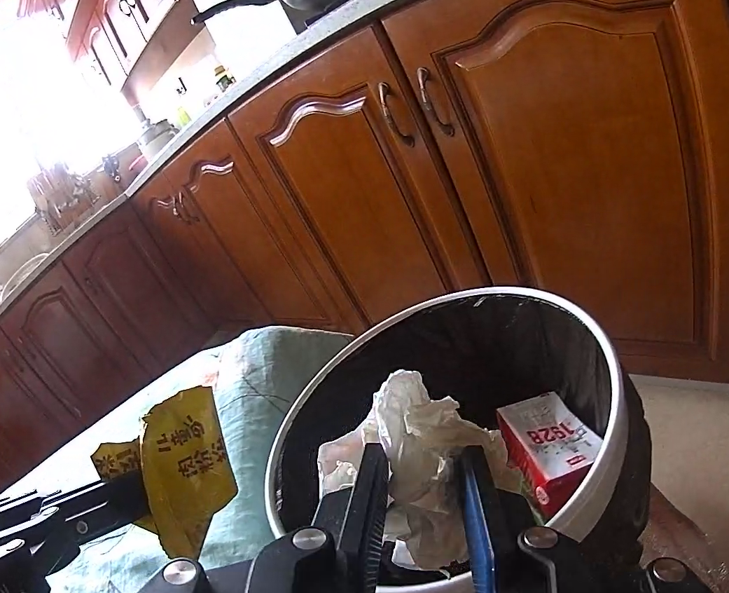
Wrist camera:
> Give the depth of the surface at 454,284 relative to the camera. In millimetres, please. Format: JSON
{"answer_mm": 806}
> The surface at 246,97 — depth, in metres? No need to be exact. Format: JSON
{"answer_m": 0.80}
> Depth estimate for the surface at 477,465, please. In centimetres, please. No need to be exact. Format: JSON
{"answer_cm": 9}
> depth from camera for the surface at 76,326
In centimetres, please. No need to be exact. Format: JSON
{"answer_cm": 137}
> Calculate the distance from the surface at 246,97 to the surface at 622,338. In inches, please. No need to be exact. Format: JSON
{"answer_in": 34}
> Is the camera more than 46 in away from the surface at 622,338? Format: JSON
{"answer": false}
